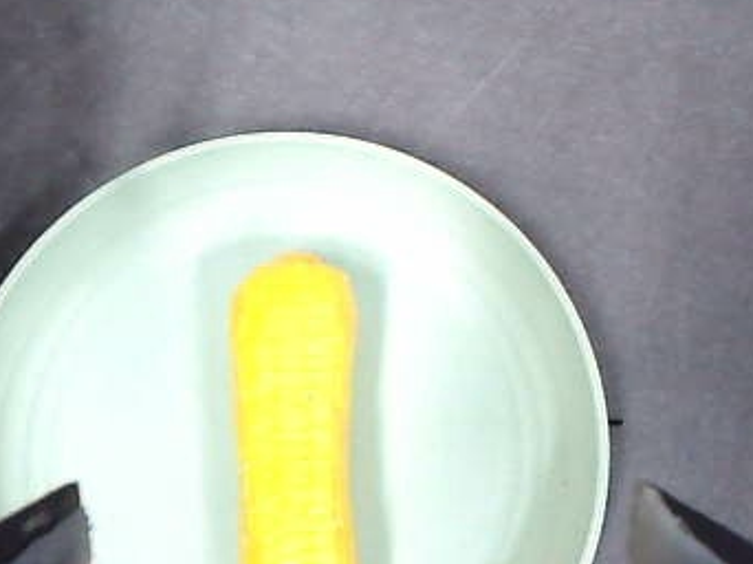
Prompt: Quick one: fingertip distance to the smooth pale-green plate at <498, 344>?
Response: 20.1 cm

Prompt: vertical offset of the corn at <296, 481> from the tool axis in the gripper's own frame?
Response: down by 7.5 cm

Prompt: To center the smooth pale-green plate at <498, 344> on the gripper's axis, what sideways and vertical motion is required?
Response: right by 4.6 cm, then down by 5.5 cm

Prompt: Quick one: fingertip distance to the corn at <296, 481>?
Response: 15.5 cm

